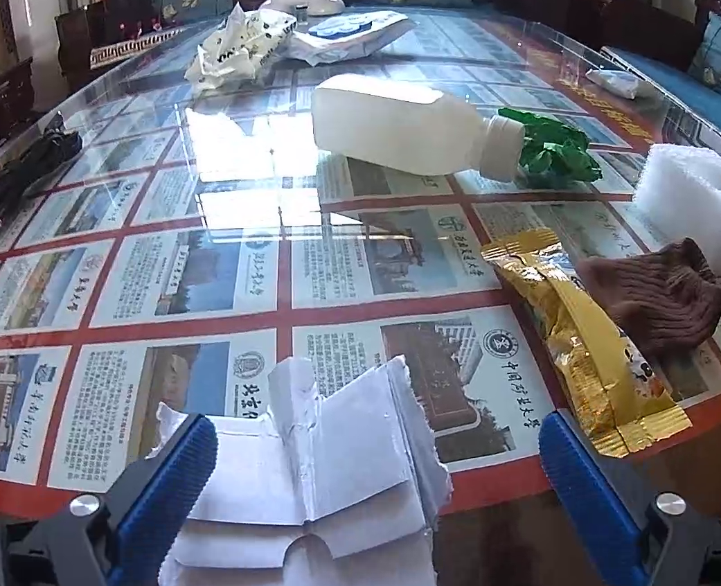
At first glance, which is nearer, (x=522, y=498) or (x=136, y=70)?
(x=522, y=498)

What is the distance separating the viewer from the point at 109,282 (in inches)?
7.85

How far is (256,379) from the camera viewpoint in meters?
0.16

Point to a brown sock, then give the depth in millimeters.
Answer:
(660, 294), 171 millimeters

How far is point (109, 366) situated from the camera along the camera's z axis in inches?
6.35

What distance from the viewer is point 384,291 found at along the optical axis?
19.2cm

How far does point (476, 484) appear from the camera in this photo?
127mm

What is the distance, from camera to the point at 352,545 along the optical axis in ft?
0.32

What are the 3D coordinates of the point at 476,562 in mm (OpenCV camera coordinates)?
(35, 83, 108)

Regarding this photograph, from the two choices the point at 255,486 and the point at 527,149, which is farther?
the point at 527,149

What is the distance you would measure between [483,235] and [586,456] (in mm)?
156

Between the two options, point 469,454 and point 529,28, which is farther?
point 529,28

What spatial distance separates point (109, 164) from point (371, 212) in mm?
237

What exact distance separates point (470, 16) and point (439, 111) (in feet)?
3.06

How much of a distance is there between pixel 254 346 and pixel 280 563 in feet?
0.29

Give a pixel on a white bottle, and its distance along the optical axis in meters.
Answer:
[404,128], 0.243 meters

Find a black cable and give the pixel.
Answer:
(23, 170)

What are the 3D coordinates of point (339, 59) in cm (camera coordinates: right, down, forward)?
(-2.9, -28.7, 46.9)

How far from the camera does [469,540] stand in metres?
0.11

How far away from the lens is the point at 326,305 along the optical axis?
18.7cm

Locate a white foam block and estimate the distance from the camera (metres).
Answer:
(708,203), 0.179 metres

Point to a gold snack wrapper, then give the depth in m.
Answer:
(577, 343), 0.136 m
